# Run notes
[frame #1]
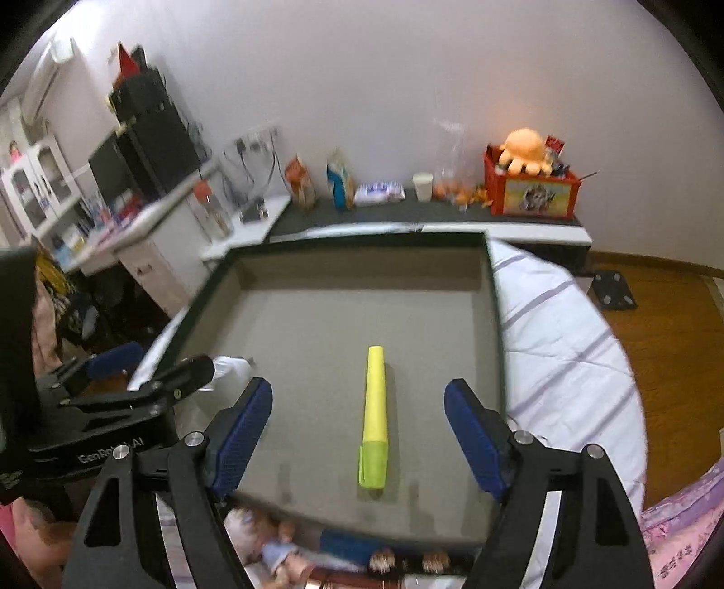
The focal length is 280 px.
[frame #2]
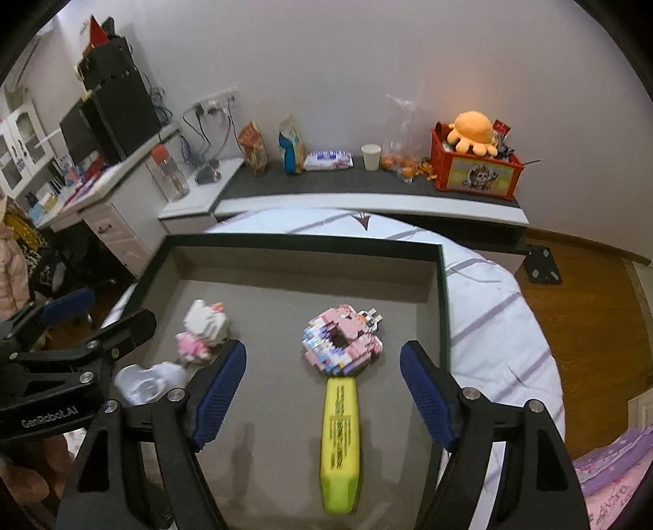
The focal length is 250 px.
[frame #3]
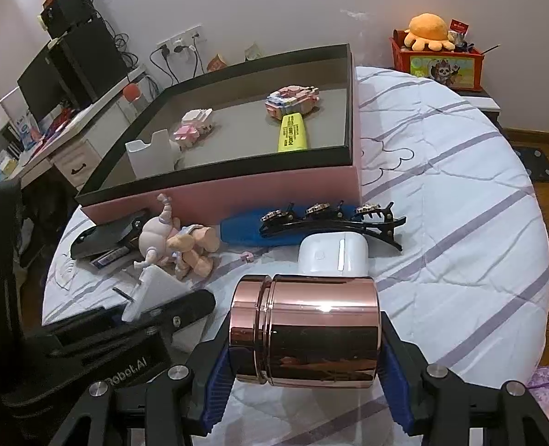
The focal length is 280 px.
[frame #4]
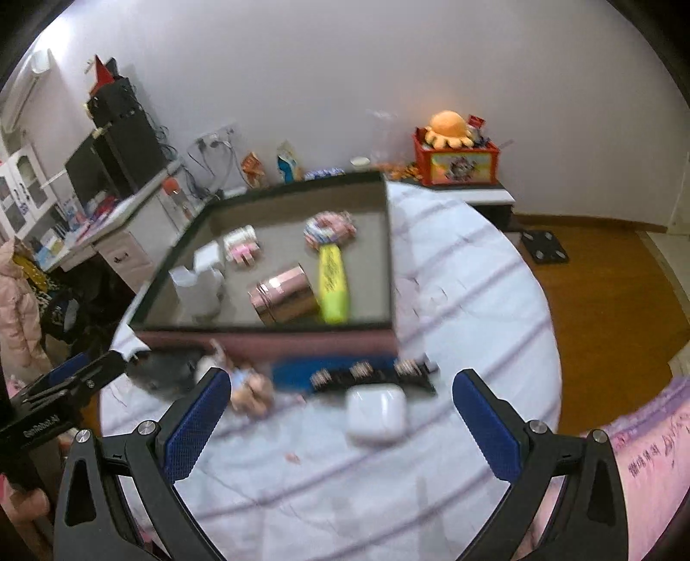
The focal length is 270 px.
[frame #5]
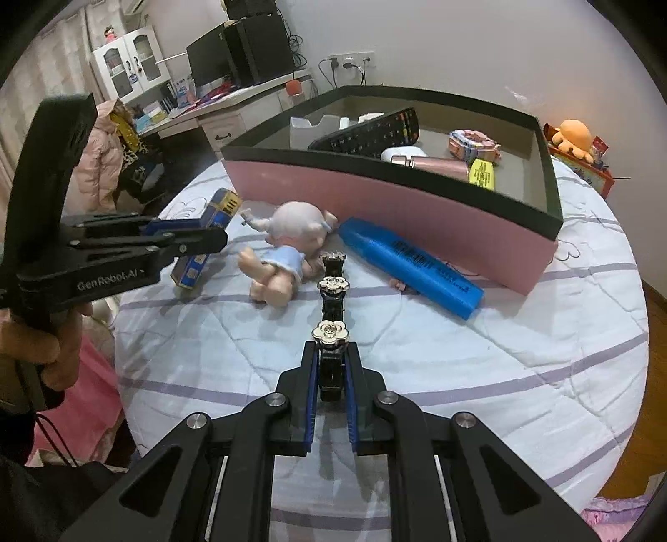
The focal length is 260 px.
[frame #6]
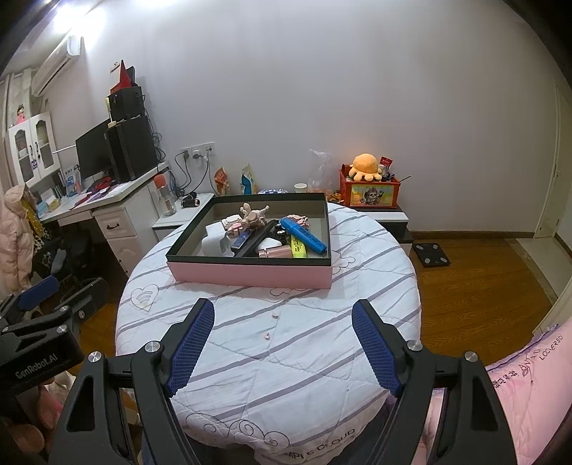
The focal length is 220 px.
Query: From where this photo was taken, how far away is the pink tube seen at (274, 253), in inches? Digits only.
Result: 13.6
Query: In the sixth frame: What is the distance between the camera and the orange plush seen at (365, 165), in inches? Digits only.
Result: 42.3
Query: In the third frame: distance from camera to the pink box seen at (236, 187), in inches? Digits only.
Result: 7.8
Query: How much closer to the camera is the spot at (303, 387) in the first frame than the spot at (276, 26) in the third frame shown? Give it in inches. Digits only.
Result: 29.4
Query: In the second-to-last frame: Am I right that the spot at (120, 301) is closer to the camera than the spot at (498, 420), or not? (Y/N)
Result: N
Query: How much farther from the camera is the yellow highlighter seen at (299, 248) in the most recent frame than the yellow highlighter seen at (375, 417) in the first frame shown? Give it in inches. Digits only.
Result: 8.9
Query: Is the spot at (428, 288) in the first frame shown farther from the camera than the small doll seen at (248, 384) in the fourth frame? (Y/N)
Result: Y
